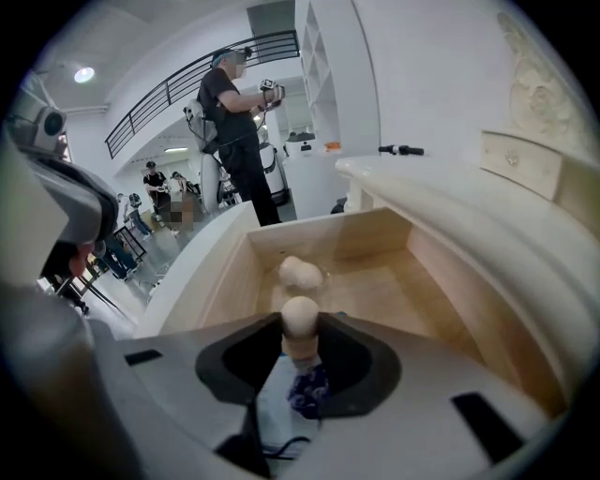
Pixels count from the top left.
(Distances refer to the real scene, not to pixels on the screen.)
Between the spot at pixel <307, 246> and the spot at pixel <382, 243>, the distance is 4.8 inches.
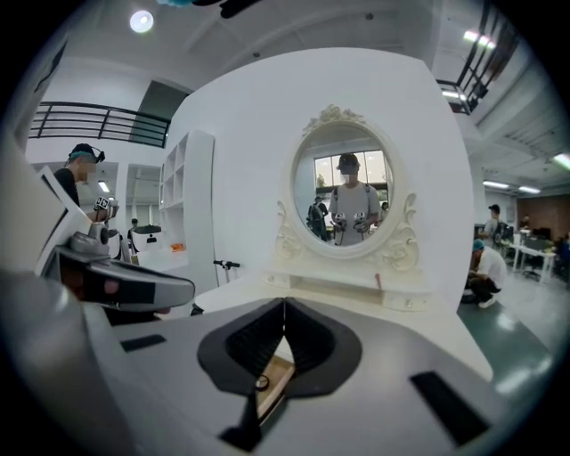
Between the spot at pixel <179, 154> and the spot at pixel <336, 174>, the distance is 54.8 inches.
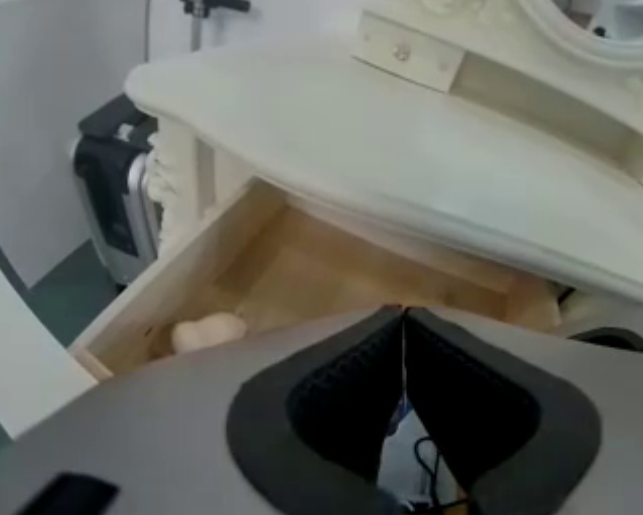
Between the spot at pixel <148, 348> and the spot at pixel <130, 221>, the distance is 17.2 inches.
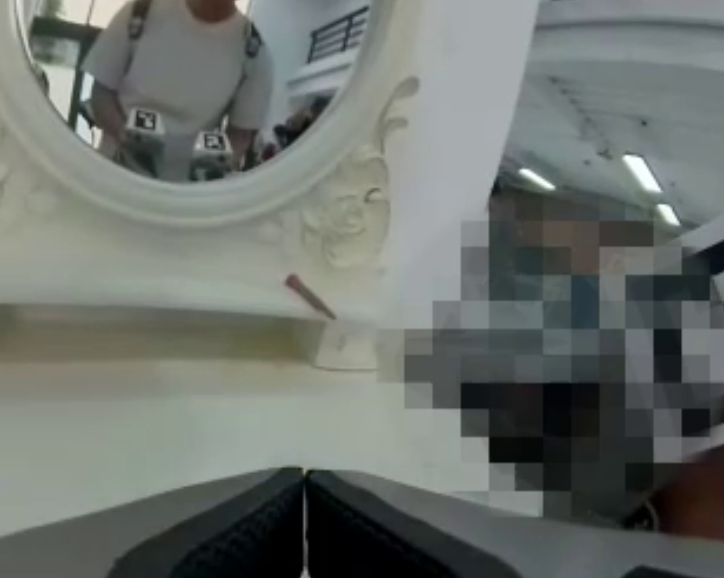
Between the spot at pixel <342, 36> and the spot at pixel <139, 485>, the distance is 22.6 inches.
